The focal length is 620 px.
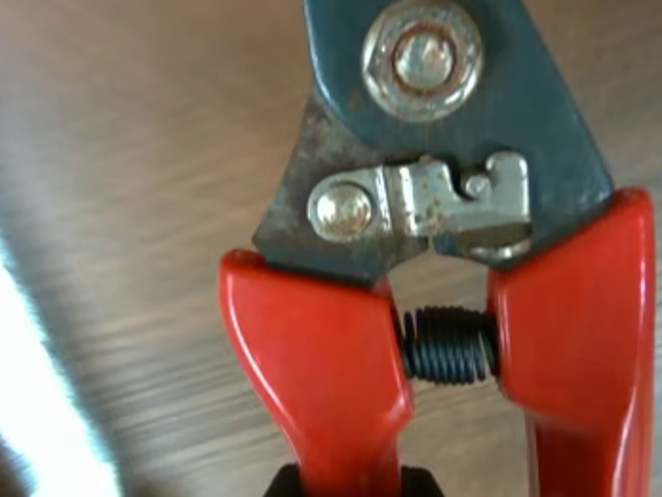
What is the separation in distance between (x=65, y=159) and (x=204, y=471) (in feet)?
0.243

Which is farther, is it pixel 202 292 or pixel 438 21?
pixel 202 292

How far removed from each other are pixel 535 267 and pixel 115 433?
0.104 meters

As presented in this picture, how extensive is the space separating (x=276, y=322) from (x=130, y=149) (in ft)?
0.202

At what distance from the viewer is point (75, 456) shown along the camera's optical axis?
0.139 m

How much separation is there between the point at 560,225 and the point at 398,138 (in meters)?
0.022

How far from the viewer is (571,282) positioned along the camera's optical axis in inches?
2.90

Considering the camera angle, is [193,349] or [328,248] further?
[193,349]

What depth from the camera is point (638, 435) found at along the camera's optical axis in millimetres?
76

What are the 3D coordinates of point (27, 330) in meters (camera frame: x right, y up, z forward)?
(-0.064, -0.017, 0.131)

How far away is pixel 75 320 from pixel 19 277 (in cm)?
1.4

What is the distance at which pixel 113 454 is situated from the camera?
0.139m

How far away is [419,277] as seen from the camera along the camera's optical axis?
0.129 metres

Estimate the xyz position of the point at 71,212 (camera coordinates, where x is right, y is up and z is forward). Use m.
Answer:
(-0.051, 0.007, 0.124)

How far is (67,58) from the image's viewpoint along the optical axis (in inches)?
4.57

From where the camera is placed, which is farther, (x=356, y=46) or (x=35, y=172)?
(x=35, y=172)

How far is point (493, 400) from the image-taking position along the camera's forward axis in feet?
0.443

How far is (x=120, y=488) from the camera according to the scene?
0.466ft

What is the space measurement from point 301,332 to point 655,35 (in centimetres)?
9.0

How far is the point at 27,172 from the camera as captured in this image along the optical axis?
0.122m

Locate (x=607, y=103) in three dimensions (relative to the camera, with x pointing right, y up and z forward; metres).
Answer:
(0.053, 0.028, 0.117)
